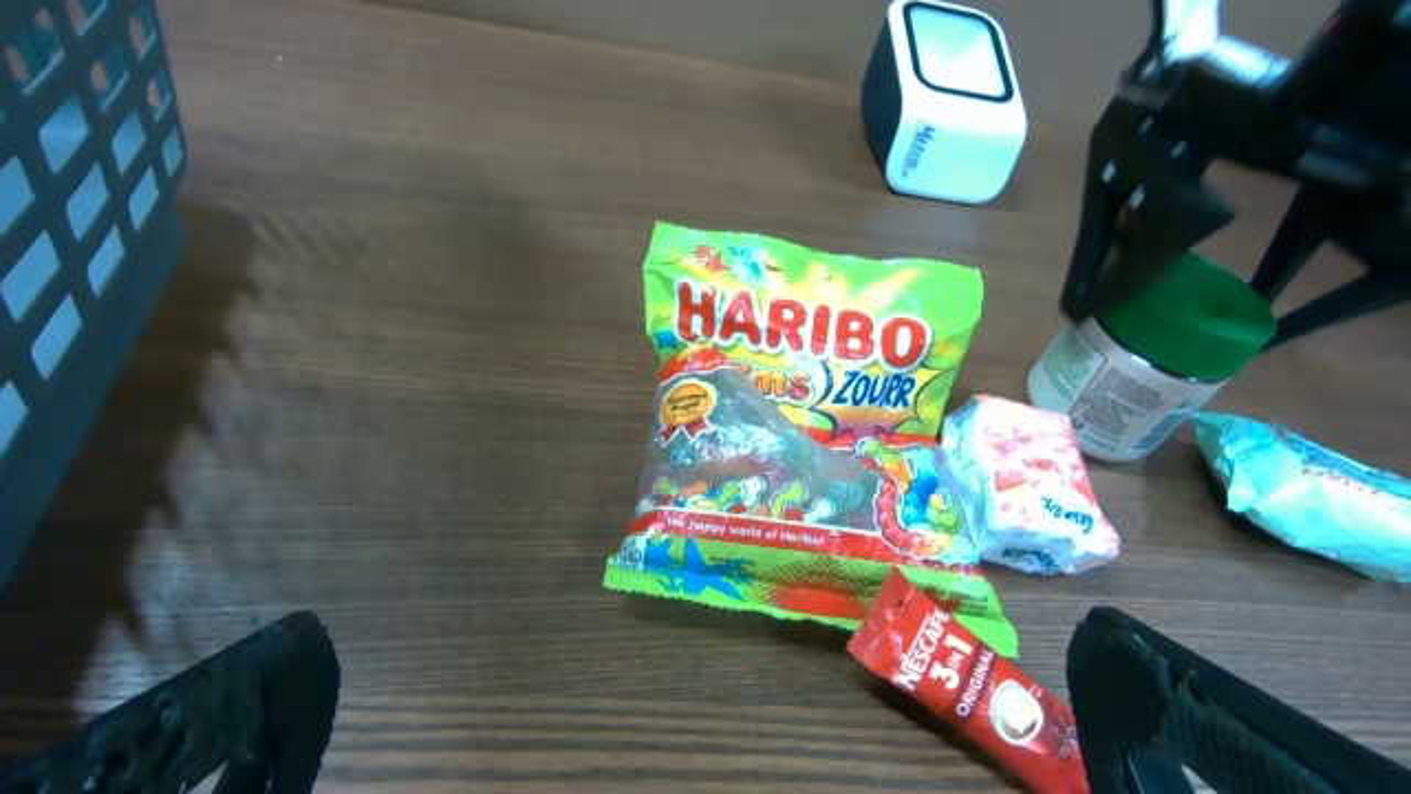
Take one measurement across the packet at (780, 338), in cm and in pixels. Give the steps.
Physical size ≈ 13.1 cm
Edges: (647, 319), (957, 364)
Size in the image = √((957 − 647)² + (364 − 319)²) = 313 px
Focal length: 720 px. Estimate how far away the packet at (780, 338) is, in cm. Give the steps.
Depth = focal length × physical size ÷ size in the image = 720 × 13.1 ÷ 313 = 30.1 cm
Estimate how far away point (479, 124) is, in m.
0.431
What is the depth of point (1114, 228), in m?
0.295
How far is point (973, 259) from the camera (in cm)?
44.4
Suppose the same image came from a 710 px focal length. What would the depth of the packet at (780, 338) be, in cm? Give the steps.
Depth = focal length × physical size ÷ size in the image = 710 × 13.1 ÷ 313 = 29.7 cm
